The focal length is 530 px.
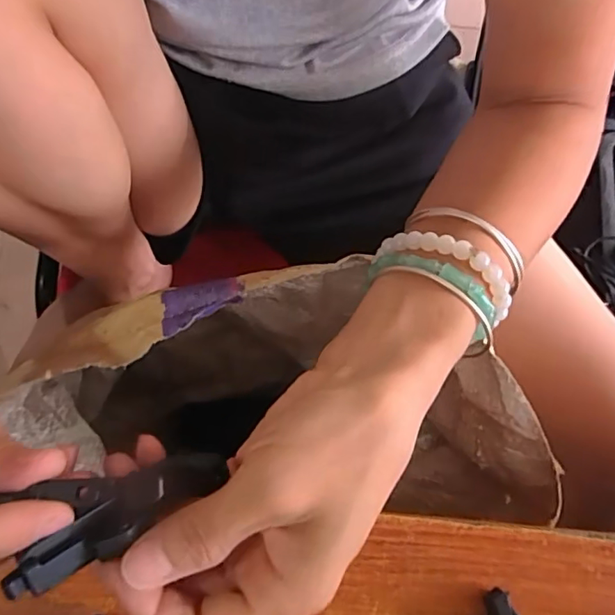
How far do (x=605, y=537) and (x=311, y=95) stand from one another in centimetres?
28.2

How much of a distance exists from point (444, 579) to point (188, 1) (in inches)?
11.80

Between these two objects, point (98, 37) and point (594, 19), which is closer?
point (98, 37)

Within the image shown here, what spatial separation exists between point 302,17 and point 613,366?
1.025 feet

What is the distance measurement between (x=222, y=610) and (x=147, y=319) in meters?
0.186

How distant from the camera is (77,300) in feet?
1.357

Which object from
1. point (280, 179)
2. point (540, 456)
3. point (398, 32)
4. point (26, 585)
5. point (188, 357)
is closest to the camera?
point (26, 585)

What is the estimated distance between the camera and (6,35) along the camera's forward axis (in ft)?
0.530

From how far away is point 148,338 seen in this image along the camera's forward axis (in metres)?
0.299

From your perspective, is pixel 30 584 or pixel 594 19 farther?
pixel 594 19

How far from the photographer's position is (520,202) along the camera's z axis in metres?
0.250

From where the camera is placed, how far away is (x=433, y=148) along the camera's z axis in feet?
1.314

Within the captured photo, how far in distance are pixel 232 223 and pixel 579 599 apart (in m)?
0.330

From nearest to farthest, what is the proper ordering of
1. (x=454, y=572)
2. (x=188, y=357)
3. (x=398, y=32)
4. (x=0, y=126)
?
(x=0, y=126) < (x=454, y=572) < (x=398, y=32) < (x=188, y=357)

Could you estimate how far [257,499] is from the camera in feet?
0.504

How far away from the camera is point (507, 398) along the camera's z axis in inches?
11.49

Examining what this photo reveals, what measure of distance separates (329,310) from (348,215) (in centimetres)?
8.1

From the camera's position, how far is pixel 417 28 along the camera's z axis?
1.154ft

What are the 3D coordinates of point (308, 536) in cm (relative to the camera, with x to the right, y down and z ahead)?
(0.0, 7.1, 16.0)

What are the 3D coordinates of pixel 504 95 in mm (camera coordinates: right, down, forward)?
(97, -105, 280)

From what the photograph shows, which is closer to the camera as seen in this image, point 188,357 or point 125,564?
point 125,564

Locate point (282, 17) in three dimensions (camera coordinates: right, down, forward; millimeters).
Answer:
(-15, -151, 288)

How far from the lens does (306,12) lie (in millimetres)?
291
